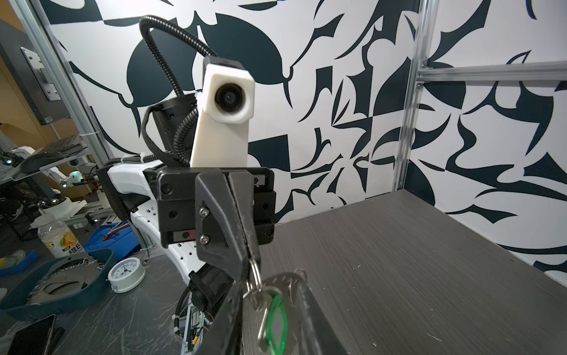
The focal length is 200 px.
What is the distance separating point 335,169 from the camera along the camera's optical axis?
0.787 metres

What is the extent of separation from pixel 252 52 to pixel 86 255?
78.5cm

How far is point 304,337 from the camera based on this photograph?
2.67 inches

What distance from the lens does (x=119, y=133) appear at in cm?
57.1

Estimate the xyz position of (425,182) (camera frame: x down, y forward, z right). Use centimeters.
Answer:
(1.2, 75.1, 59.0)

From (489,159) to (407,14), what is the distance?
47.1cm

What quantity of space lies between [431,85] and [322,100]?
36.5 centimetres

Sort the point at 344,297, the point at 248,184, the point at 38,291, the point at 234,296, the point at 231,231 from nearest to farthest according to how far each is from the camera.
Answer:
the point at 234,296
the point at 231,231
the point at 248,184
the point at 344,297
the point at 38,291

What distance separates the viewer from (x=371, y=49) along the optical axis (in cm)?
63.5

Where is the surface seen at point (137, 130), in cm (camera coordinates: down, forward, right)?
(-13.4, 57.8, -38.5)

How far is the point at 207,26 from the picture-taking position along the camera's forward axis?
51.9cm

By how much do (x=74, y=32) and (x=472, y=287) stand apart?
3.562 ft

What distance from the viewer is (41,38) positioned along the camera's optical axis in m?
0.447

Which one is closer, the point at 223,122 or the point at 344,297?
the point at 223,122

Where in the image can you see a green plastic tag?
(270,318)

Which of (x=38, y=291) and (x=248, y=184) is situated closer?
(x=248, y=184)

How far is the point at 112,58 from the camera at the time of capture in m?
0.503

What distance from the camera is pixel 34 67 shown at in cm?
50.3
